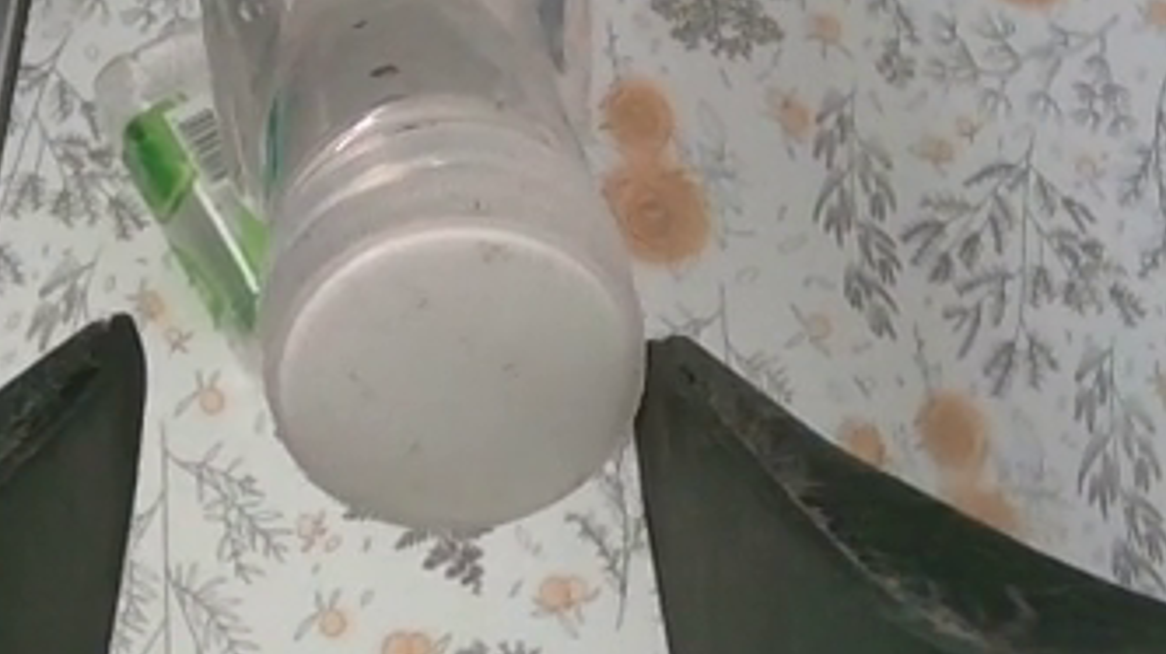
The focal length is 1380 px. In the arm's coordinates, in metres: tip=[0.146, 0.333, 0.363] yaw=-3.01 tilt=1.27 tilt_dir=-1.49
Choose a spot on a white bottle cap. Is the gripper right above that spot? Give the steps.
White bottle cap: pixel (453, 323)
Where the gripper would land: (386, 363)
Gap right in the image ≈ 0.005 m
Gap up in the image ≈ 0.000 m
Image right, in the arm's axes = (cos(yaw), sin(yaw)) = (cos(-3.01), sin(-3.01)) = (-0.991, -0.131)
Image up, in the arm's axes = (-sin(yaw), cos(yaw)) = (0.131, -0.991)
Move = gap right × image right + gap up × image up = 0.005 × (-0.991, -0.131) + 0.000 × (0.131, -0.991) = (-0.005, -0.001) m
Goal = tip + move = (0.146, 0.333) + (-0.005, -0.001) = (0.141, 0.332) m
Distance to move = √((-0.005)² + (-0.001)²) = 0.005 m
Lined up (within 0.02 m)? 0.005 < 0.02, so yes
